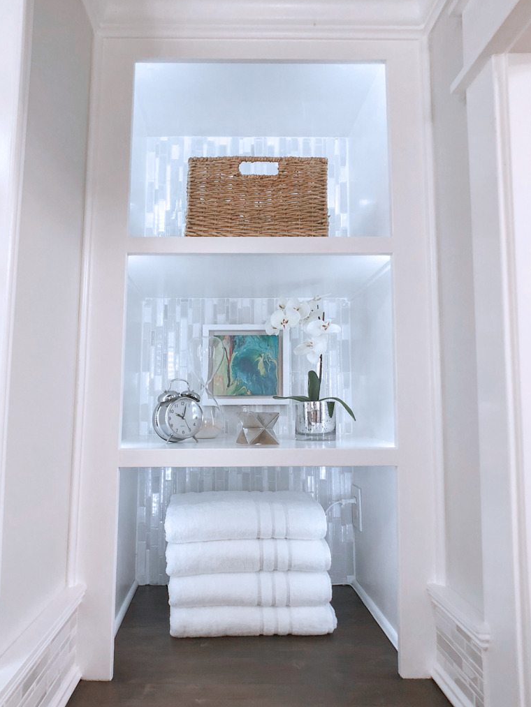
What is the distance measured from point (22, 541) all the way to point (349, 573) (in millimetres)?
920

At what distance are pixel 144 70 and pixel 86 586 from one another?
1.10 metres

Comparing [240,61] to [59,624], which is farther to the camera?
[240,61]

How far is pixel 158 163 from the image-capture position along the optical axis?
140 centimetres

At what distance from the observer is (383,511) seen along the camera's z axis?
1077 mm

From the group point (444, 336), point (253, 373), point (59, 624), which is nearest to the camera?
point (59, 624)

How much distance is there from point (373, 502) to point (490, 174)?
2.45ft

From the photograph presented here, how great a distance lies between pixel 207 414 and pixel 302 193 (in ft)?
1.79

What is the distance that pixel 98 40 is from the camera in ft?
3.44

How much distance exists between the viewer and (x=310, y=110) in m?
1.28

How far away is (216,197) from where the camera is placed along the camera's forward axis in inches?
41.4

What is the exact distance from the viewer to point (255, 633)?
3.54ft

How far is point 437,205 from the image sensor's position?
1.01 metres

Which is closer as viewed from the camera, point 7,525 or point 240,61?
point 7,525

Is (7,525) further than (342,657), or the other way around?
(342,657)

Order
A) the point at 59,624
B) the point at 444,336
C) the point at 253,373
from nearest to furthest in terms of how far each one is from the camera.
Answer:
the point at 59,624 → the point at 444,336 → the point at 253,373

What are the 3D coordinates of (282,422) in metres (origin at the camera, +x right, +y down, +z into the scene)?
(0.05, 0.19, 1.35)

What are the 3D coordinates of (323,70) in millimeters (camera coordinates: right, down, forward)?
(131, -637, 1130)

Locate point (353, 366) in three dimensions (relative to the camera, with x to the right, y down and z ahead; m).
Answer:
(0.24, 0.03, 1.35)

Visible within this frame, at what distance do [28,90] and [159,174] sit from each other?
2.28 ft

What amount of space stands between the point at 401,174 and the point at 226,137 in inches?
23.5

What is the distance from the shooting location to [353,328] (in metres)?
1.37

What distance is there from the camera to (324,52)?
1.07m
